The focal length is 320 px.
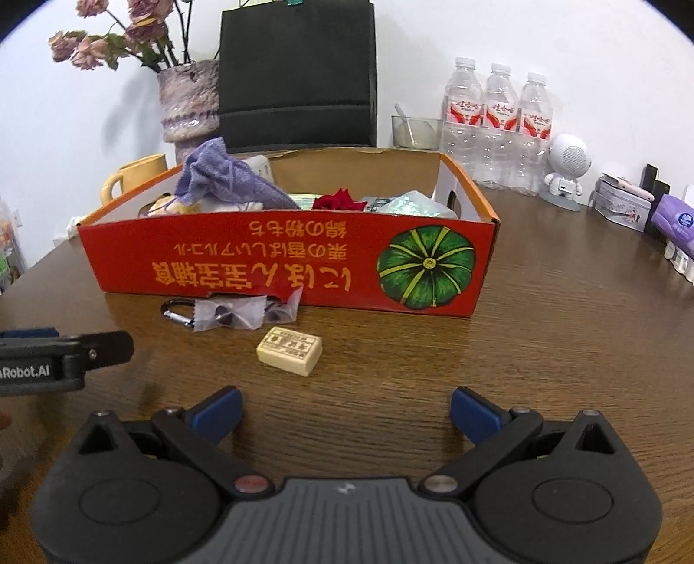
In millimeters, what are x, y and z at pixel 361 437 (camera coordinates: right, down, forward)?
(6, 58, 144)

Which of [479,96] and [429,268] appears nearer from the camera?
[429,268]

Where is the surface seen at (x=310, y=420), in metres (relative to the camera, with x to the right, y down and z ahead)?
(-0.018, 0.052, 0.150)

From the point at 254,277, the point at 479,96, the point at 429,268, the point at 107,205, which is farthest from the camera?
the point at 479,96

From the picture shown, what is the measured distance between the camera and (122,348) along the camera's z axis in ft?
0.48

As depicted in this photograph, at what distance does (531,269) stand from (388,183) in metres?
0.20

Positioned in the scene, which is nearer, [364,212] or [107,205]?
[364,212]

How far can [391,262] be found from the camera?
0.19 m

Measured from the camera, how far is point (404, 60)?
0.42 meters

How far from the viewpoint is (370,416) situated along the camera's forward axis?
0.501ft

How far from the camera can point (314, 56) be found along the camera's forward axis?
0.36 meters

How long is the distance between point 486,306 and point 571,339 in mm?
70

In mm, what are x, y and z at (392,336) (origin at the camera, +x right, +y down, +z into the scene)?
(27, 15, 197)

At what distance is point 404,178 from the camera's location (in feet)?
1.20

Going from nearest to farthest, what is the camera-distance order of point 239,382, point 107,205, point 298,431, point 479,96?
1. point 298,431
2. point 239,382
3. point 107,205
4. point 479,96

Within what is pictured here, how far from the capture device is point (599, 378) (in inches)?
6.36

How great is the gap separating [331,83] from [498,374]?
0.44m

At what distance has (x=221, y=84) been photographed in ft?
1.31

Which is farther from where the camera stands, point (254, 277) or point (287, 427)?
point (254, 277)

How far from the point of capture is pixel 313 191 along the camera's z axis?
15.23 inches

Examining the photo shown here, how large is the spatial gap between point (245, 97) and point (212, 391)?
1.533 feet

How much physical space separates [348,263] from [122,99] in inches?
32.39

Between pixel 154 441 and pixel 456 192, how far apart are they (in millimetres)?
288
